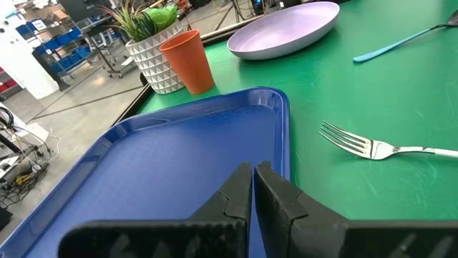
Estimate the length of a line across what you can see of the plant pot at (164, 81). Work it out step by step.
Physical span ≈ 12.0 cm
Opposite edges: (153, 36), (176, 89)
Span in the image = √((176 - 153)² + (89 - 36)²) = 58 px
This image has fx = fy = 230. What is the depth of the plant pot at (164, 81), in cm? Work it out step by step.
Distance from the camera = focal length · physical span / span in the image = 230 · 12.0 / 58 = 47.6 cm
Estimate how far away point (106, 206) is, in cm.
30.9
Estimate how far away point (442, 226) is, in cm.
3.5
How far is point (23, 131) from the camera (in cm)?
299.9
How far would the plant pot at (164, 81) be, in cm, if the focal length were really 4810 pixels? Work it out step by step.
Distance from the camera = focal length · physical span / span in the image = 4810 · 12.0 / 58 = 995.2 cm
